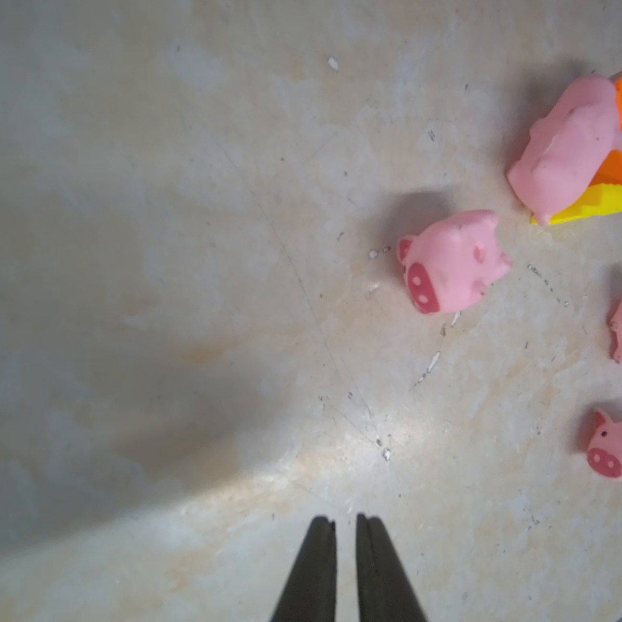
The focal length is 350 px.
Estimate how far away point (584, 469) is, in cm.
19.6
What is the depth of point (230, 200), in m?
0.11
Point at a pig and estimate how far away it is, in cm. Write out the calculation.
Location: (454, 260)
Edge pixels: (439, 221), (473, 304)
Apparent size = √((473 − 439)² + (304 − 221)²) = 90 px
Actual size ≈ 2.9 cm
Distance = focal length × actual size / apparent size = 350 × 2.9 / 90 = 11.3 cm
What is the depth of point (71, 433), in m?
0.10
